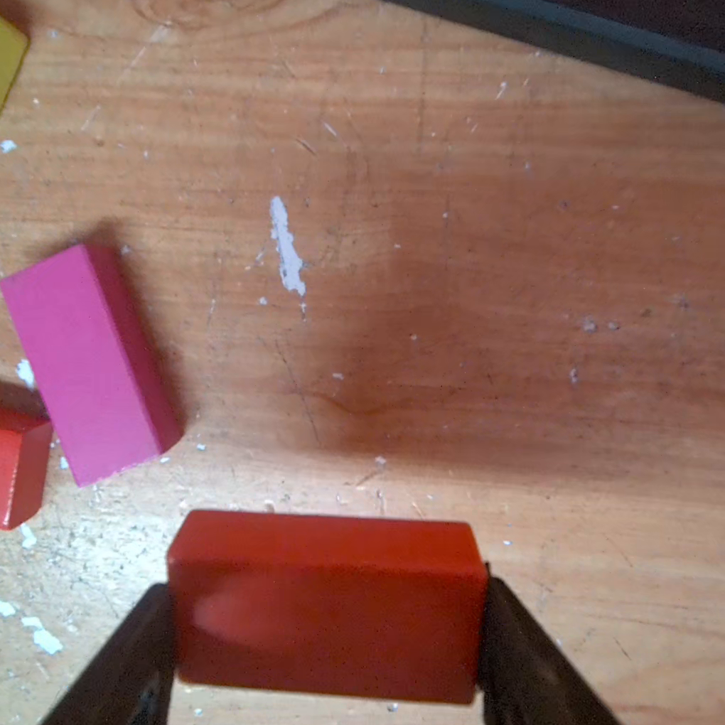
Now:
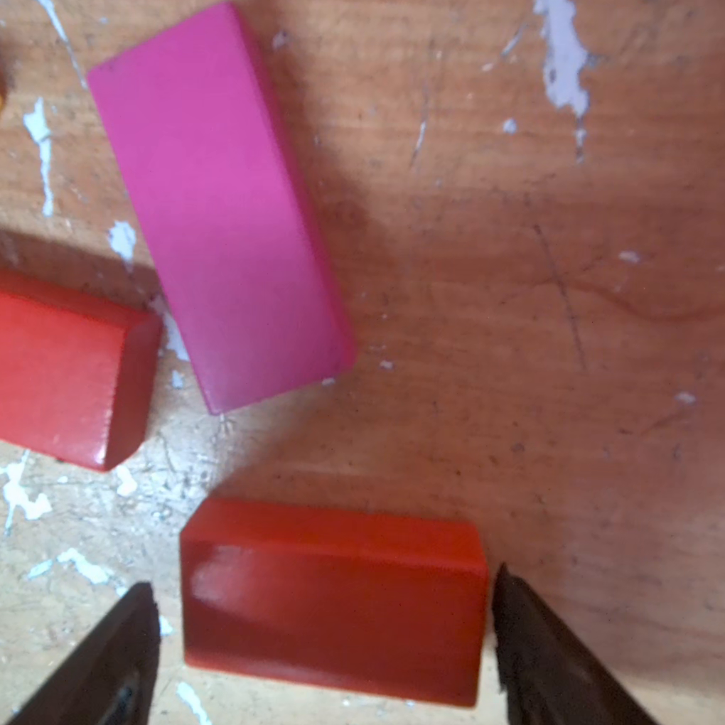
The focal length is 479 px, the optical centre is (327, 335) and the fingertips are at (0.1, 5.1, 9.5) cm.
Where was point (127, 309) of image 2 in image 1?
[28, 418]
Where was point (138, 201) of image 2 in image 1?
[30, 357]
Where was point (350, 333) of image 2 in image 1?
[167, 431]
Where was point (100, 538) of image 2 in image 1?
[9, 581]
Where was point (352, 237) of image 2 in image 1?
[175, 366]
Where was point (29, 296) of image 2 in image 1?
out of view
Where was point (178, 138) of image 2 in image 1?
[54, 321]
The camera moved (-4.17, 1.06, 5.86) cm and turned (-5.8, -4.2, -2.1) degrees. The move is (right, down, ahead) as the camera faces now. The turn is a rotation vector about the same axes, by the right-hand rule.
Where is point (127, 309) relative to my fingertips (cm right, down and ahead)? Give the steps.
Match in image 1: (28, 418)
Lens distortion: small
With the camera's turn undone = (28, 418) rotated by (5.8, 4.2, 2.1) degrees = (76, 357)
Disparity in x = 76 - 127 = -51 px
Pixels from centre = 76 - 327 = -251 px
Depth = (focal length · move right - pixels from centre · move ahead) / disparity = (479 · (-4.17) - (-251) · 5.86) / (-51) = (-1997.43 - (-1470.86)) / (-51) = -526.57 / (-51) = 10.3 cm
Right of the camera = (x - centre x) · depth / focal length = (127 - 327) · 10.3 / 479 = -4.3 cm
Down from the camera = (y - centre y) · depth / focal length = (309 - 335) · 10.3 / 479 = -0.6 cm
Offset = (right, down, depth) - fingertips = (-4.3, -0.6, 10.3) - (0.1, 5.1, 9.5) = (-4.4, -5.7, 0.8) cm
Would the fingertips close on that exact spot? no
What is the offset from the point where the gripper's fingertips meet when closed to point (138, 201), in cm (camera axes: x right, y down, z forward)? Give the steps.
Match in image 1: (30, 357)
Lens distortion: small, but non-square pixels can throw off triangulation
Depth by eye ≈ 8.4 cm
Right of the camera ≈ -3.3 cm
Down from the camera ≈ -2.2 cm
Offset = (right, down, depth) - fingertips = (-3.3, -2.2, 8.4) - (0.1, 5.1, 9.5) = (-3.4, -7.3, -1.1) cm
Would the fingertips close on that exact spot? no
